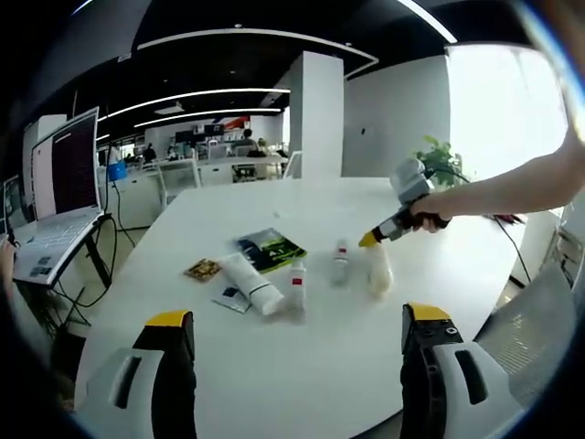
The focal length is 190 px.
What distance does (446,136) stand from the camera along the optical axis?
1787 millimetres

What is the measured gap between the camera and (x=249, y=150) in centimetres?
346.7

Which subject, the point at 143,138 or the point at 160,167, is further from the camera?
the point at 143,138

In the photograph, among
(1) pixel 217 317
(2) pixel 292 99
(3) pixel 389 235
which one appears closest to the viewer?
(1) pixel 217 317

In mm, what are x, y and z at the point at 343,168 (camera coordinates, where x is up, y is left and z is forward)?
(1046, -977, 3874)

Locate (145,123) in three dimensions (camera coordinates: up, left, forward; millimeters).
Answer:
(2899, 4608, 4016)

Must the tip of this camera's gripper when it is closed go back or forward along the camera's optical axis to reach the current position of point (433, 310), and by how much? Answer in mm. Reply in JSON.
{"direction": "back", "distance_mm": 44}

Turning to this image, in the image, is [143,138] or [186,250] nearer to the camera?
[186,250]

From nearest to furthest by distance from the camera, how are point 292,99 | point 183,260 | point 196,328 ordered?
point 196,328, point 183,260, point 292,99

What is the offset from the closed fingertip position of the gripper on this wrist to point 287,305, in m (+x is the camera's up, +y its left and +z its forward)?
(-0.071, 0.010, 0.131)

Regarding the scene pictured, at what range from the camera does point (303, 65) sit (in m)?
2.280

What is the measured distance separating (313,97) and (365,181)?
82.32 inches

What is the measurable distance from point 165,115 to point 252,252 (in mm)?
6399

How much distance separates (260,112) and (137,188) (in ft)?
15.272

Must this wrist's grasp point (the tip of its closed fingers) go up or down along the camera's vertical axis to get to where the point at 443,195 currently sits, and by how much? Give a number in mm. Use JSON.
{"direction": "up", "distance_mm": 89}

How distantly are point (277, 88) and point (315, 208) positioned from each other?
5207mm

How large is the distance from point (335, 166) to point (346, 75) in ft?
7.288

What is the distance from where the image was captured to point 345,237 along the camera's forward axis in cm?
49.2

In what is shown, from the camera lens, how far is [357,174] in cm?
358.6

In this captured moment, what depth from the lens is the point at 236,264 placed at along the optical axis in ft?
1.136

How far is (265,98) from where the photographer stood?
5128 mm

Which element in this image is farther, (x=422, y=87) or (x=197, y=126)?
(x=197, y=126)

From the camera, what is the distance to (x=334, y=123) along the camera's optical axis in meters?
2.804

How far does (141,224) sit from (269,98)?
5081 millimetres

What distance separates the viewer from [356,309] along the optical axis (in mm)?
266

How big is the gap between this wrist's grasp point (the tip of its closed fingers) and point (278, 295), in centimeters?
15.2

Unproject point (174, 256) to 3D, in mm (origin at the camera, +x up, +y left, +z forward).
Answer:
(-89, 288, 383)
